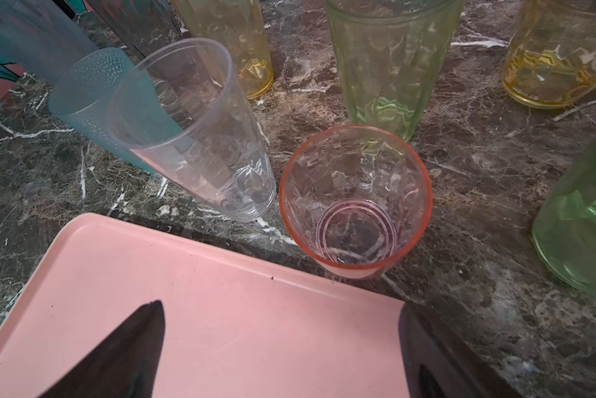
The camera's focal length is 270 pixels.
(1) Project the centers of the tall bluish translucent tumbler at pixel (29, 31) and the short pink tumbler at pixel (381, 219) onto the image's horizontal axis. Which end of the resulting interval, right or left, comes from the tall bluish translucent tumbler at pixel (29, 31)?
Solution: Left.
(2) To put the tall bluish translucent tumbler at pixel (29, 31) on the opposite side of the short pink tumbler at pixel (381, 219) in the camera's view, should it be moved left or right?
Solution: Right.
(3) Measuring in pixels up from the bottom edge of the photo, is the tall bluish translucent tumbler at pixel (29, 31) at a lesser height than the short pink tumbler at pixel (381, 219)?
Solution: No.
